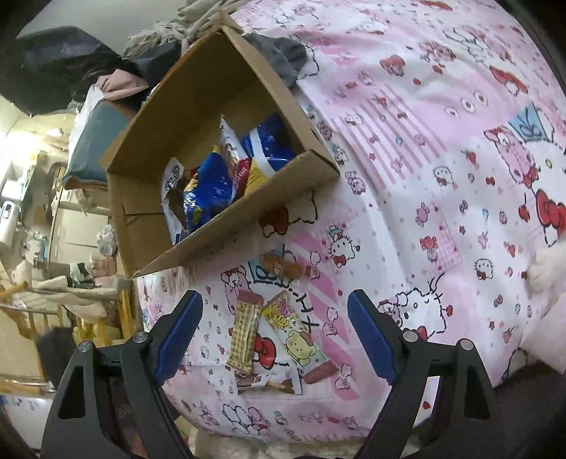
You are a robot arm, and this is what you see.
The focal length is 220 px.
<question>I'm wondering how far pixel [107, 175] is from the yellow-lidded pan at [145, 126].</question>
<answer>I'd need a view that shows the yellow-lidded pan, and this one doesn't.</answer>
